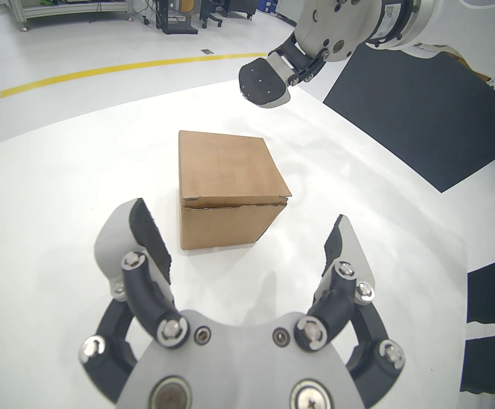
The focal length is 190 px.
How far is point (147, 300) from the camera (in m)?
0.065
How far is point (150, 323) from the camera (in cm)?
6.1
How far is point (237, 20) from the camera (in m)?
3.251
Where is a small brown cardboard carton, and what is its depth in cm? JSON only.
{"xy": [232, 188], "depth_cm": 13.8}
